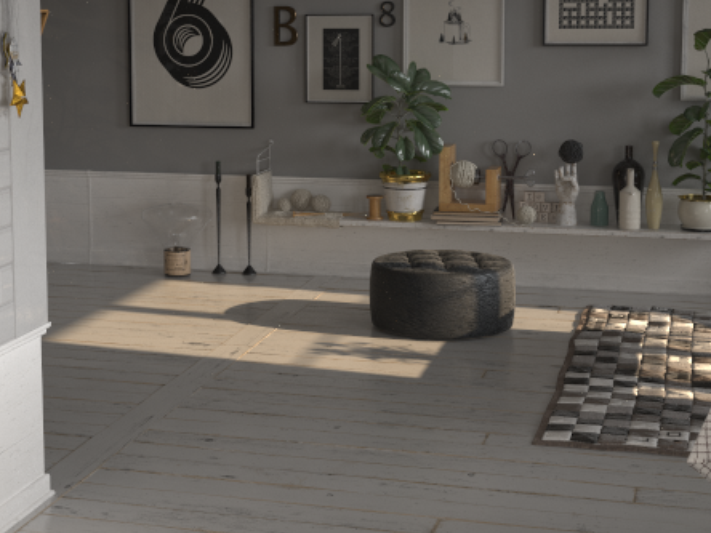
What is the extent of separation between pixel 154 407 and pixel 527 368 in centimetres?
174

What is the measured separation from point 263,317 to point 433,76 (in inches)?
72.7

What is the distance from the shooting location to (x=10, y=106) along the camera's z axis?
4.31 m

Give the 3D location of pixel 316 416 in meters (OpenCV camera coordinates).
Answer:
(-0.16, 0.60, 5.71)

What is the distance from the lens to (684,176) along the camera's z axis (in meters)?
7.83

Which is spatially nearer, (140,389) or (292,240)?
(140,389)

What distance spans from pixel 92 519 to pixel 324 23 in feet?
14.6

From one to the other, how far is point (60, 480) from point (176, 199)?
404cm

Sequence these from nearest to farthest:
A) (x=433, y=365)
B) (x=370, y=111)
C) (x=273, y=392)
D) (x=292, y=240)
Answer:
(x=273, y=392)
(x=433, y=365)
(x=370, y=111)
(x=292, y=240)

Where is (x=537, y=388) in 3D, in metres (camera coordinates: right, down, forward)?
(0.77, 0.51, 6.17)

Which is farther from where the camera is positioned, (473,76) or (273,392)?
(473,76)

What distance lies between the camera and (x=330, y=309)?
7.68 meters

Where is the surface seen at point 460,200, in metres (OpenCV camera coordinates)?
(0.60, -0.38, 8.23)

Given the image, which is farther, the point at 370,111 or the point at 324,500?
the point at 370,111

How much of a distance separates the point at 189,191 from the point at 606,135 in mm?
2543

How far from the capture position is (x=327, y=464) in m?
5.14

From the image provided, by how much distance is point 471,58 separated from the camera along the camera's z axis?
819 centimetres

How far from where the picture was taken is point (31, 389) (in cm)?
462

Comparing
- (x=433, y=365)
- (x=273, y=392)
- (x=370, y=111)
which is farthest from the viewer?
(x=370, y=111)

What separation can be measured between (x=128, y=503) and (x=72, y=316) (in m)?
2.90

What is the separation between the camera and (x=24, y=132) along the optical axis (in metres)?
4.41

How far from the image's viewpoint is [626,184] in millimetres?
7957

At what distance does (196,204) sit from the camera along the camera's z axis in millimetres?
8756
